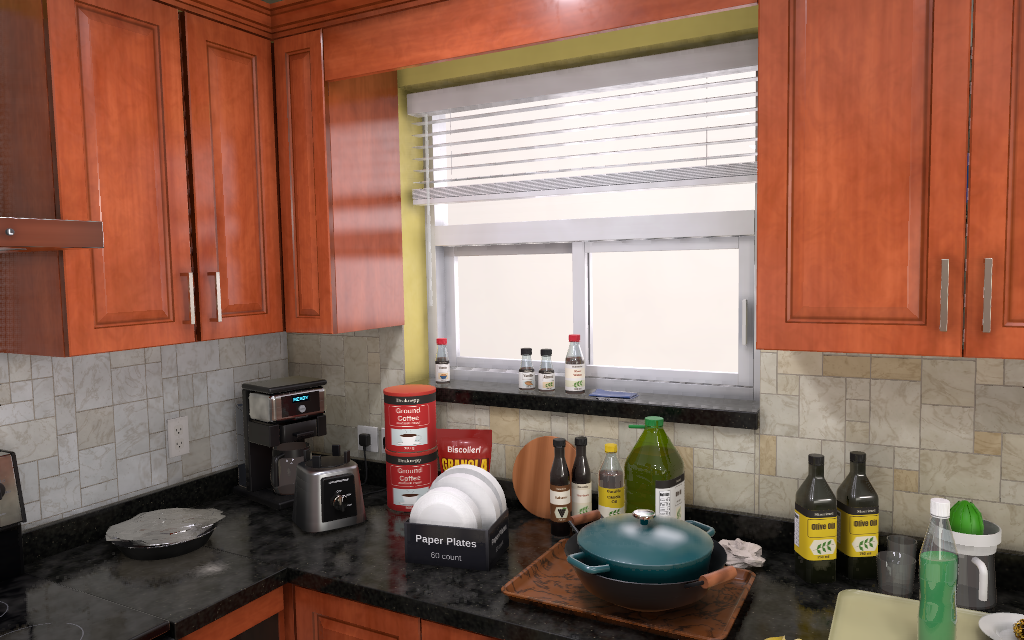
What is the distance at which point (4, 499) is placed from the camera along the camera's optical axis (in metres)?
1.68

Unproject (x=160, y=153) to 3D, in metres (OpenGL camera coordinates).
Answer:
(-0.850, 0.403, -1.759)

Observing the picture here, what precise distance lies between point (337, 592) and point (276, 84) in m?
1.37

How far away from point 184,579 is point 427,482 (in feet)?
2.26

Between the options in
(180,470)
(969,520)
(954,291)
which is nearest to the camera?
(954,291)

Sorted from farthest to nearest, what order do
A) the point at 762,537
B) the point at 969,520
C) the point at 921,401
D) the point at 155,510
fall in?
the point at 155,510 > the point at 762,537 > the point at 921,401 > the point at 969,520

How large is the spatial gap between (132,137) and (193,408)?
0.88 metres

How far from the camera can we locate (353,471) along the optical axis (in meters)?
2.02

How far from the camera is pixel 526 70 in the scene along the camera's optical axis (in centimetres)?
209.3

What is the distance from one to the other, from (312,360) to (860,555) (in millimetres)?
1750

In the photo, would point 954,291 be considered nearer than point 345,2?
Yes

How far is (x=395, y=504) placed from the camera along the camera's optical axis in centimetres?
212.5

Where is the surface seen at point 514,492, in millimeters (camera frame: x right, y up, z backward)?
(7, -505, -2130)

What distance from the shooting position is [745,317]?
6.291 ft

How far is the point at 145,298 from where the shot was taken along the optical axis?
5.658 feet

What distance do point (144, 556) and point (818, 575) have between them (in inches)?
62.57

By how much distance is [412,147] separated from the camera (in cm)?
230.7

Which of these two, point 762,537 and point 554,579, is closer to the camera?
point 554,579

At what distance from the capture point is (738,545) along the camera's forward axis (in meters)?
1.71

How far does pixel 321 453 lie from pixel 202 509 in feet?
1.78

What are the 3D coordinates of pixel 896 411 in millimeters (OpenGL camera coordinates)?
(873, -208, -1652)

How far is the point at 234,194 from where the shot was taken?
76.58 inches

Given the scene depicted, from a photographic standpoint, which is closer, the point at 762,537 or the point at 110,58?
the point at 110,58
